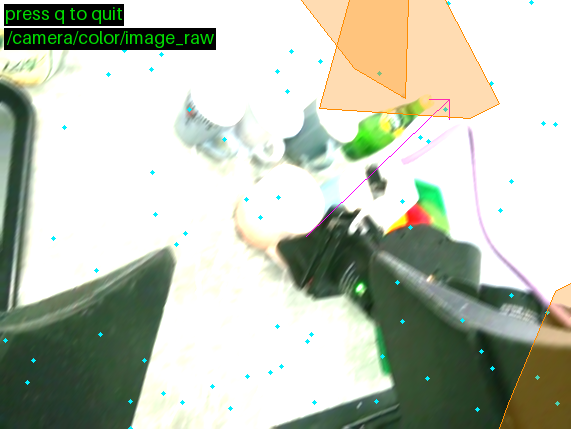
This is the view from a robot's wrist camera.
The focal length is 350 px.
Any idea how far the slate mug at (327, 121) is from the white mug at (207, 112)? Approximately 0.188 metres.
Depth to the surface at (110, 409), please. Maybe 0.098 metres.
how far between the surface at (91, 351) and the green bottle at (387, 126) Roughly 0.605 metres in a straight line.
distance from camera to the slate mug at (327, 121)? 0.533 metres, roughly.
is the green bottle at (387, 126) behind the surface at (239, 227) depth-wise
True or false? True.
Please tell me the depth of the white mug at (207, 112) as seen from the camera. Around 0.439 metres.
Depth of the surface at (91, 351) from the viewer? Estimated at 0.088 metres.
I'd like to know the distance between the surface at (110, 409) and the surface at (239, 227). About 0.383 metres apart.
